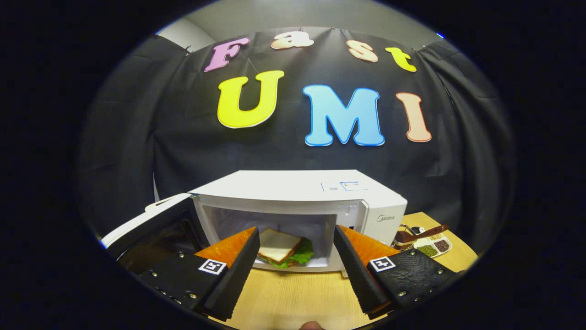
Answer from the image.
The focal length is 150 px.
In terms of distance from the camera, by what margin does the sandwich @ (281, 251) exceed the microwave oven @ (293, 201) (centimetres)?

About 5.1 cm

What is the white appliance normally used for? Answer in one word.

Heating

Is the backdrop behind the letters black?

Yes, it's black.

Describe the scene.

A white microwave with its door open sits on a light wooden surface, with a sandwich and some green lettuce at its opening. Two gripper fingers with orange parts and square black-and-white markers reach in from the bottom. Behind, colorful letters spelling "Fast UMI" hang on a black curtain.

Tell me if the point at (409, 129) is nearer to the camera than 30 cm.

No

From where the camera is, is the point at (308, 67) the more distant one compared to the point at (188, 240)?

Yes

Find the distance between the point at (229, 256) and the camera. Report lengths in centimetres.

About 8.5 cm

